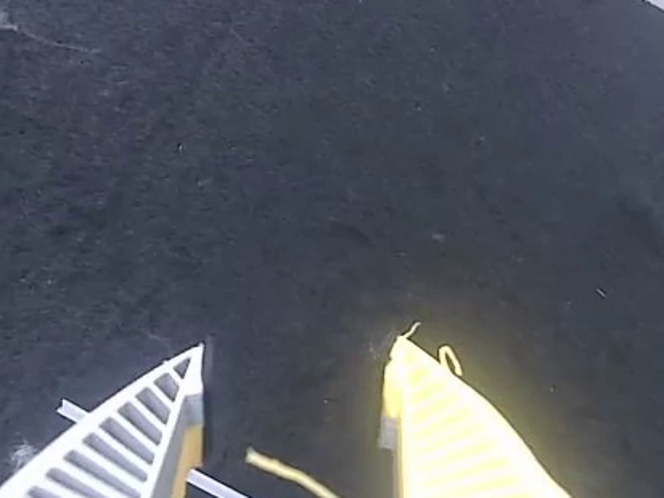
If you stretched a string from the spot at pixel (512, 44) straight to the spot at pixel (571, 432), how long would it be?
19.9 centimeters
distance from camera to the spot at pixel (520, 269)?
28.0 centimeters
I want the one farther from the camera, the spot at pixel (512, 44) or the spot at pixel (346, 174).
the spot at pixel (512, 44)
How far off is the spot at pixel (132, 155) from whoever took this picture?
25.7 centimeters
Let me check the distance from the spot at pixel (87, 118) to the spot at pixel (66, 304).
7.8 centimeters
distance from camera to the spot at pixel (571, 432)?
24.5 centimeters
